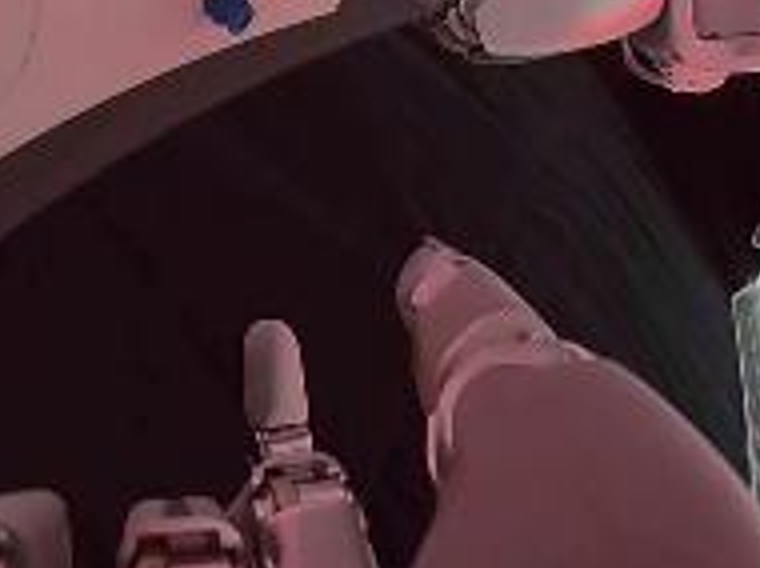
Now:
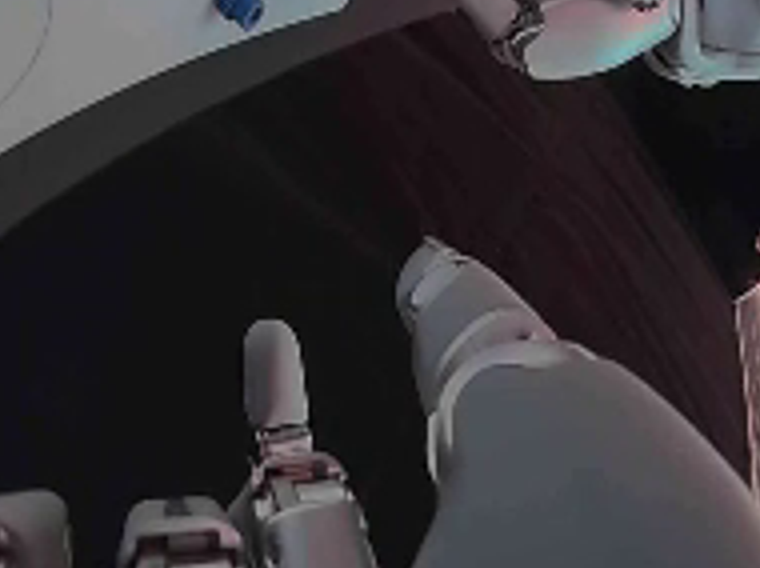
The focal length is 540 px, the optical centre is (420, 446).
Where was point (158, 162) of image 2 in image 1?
[150, 168]
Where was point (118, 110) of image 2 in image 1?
[109, 117]
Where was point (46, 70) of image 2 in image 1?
[34, 78]
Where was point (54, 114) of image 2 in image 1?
[43, 122]
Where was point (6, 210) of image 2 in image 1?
out of view
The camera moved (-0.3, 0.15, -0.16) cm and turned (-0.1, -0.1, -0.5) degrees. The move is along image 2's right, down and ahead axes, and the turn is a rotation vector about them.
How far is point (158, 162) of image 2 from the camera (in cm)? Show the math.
Match in image 1: (150, 168)
Lens distortion: too large to triangulate
Depth ~ 31.8 cm
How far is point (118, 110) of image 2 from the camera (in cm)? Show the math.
Match in image 1: (109, 117)
Lens distortion: too large to triangulate
Depth ~ 26.5 cm
